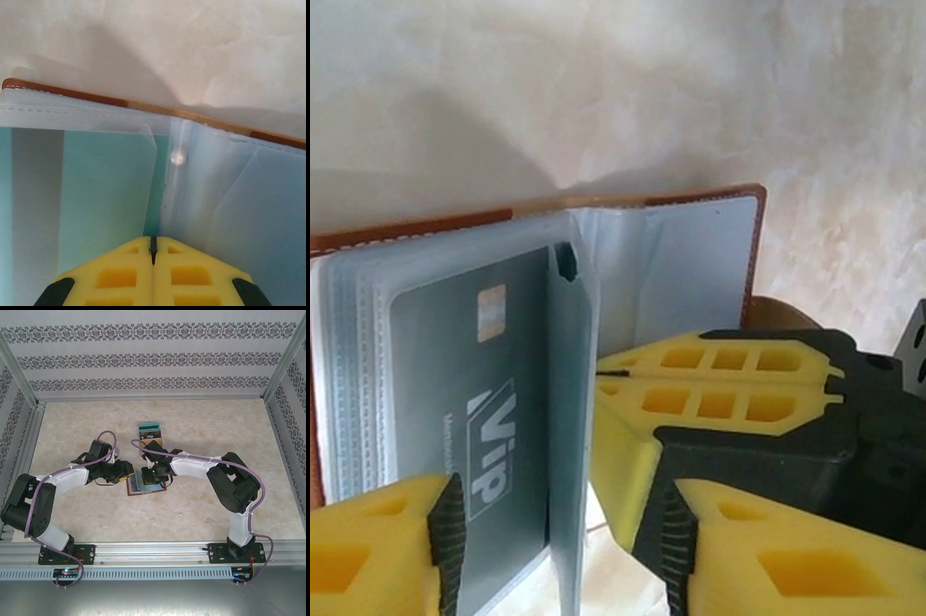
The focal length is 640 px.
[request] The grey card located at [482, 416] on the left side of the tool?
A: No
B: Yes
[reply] B
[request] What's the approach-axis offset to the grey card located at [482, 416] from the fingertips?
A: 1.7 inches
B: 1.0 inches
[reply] A
